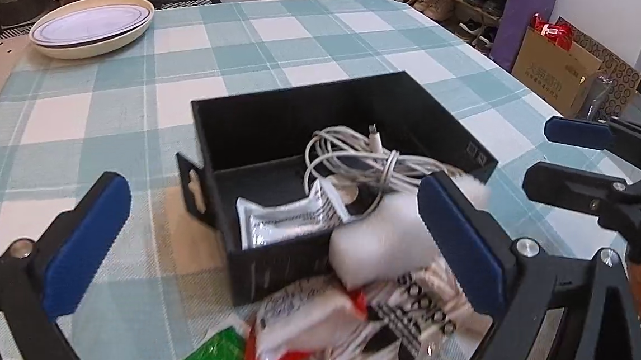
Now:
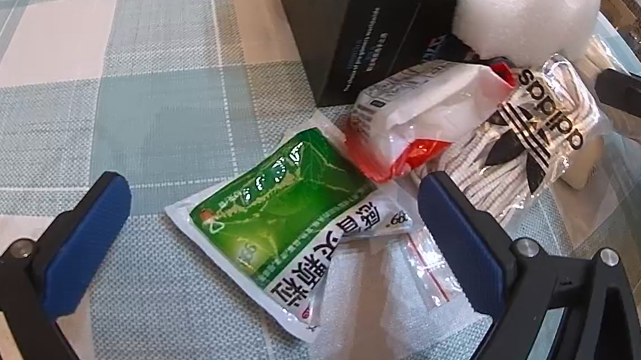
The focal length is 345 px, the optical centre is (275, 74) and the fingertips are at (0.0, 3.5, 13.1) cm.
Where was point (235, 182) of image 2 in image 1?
out of view
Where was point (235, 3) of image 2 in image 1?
[169, 211]
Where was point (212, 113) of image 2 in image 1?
[153, 315]
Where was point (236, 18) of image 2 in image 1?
[170, 228]
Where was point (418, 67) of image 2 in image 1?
[305, 282]
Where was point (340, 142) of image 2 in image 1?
[246, 340]
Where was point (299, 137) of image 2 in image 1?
[216, 336]
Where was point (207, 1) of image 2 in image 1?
[145, 210]
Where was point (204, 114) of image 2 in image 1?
[148, 316]
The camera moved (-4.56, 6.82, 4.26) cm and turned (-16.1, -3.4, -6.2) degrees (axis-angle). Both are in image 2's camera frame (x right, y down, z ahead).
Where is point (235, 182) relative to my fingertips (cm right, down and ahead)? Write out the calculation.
Same point in image 1: out of view, so can't triangulate
Estimated depth ≈ 12.5 cm
Right of the camera ≈ -1.5 cm
Down from the camera ≈ 4.1 cm
From the fingertips = (right, down, depth) − fingertips = (-1.5, 4.1, 12.5) − (0.0, 3.5, 13.1) = (-1.5, 0.6, -0.6) cm
If I closed now, would that point be between the fingertips? yes
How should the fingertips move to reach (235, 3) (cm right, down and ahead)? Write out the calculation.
Same point in image 1: (169, 211)
Lens distortion: too large to triangulate
Estimated depth ≈ 21.0 cm
Right of the camera = (x − centre x) × depth ÷ focal length = (235 − 275) × 21.0 ÷ 345 = -2.4 cm
Down from the camera = (y − centre y) × depth ÷ focal length = (3 − 74) × 21.0 ÷ 345 = -4.3 cm
From the fingertips = (right, down, depth) − fingertips = (-2.4, -4.3, 21.0) − (0.0, 3.5, 13.1) = (-2.4, -7.8, 7.9) cm
If I closed now, would that point be between the fingertips? no
